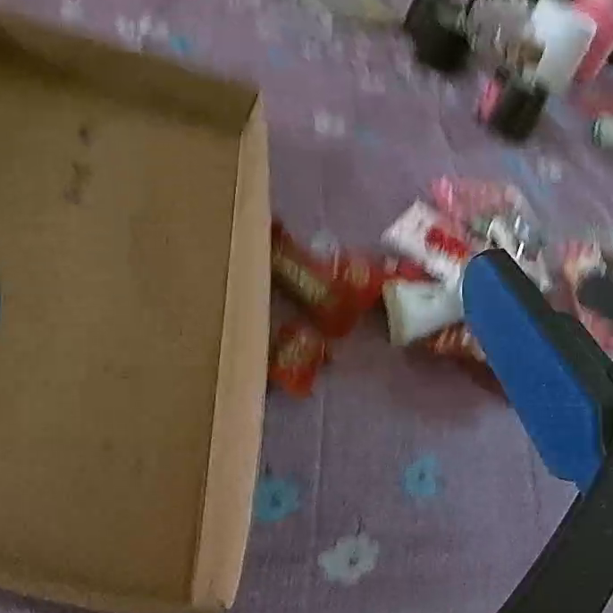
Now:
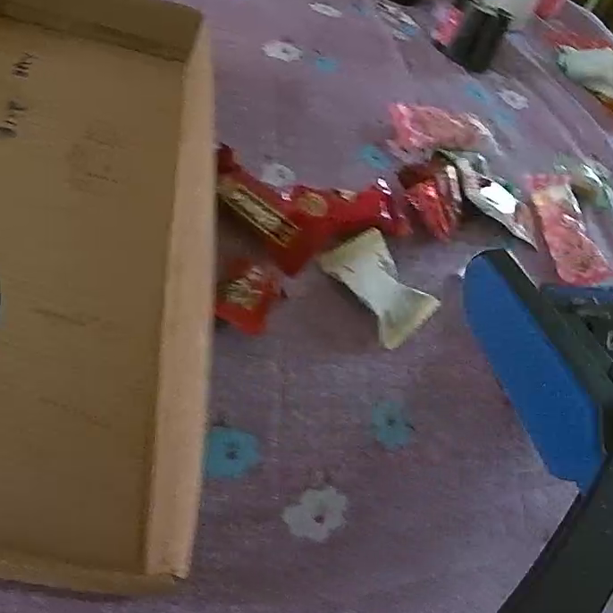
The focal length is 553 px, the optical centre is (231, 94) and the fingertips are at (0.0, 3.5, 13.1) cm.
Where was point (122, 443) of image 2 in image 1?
[176, 486]
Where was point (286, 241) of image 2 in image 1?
[331, 308]
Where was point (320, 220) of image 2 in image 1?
[363, 288]
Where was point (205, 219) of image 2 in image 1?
[260, 277]
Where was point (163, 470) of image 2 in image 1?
[213, 509]
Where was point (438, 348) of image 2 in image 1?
[469, 409]
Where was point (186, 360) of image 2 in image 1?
[239, 407]
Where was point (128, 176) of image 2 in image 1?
[185, 241]
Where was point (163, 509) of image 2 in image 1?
[211, 545]
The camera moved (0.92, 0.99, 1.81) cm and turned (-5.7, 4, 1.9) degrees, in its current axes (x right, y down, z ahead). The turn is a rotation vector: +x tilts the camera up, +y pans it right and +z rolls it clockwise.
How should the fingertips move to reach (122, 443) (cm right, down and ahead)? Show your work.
Match in image 1: (176, 486)
Lens distortion: too large to triangulate
Estimated depth ≈ 16.0 cm
Right of the camera ≈ -3.7 cm
Down from the camera ≈ 12.0 cm
Offset = (right, down, depth) − fingertips = (-3.7, 12.0, 16.0) − (0.0, 3.5, 13.1) = (-3.7, 8.5, 2.9) cm
Between the fingers? no
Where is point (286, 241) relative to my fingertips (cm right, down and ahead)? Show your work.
Match in image 1: (331, 308)
Lens distortion: too large to triangulate
Estimated depth ≈ 24.3 cm
Right of the camera ≈ 2.5 cm
Down from the camera ≈ 6.7 cm
Offset = (right, down, depth) − fingertips = (2.5, 6.7, 24.3) − (0.0, 3.5, 13.1) = (2.5, 3.2, 11.2) cm
Between the fingers? no
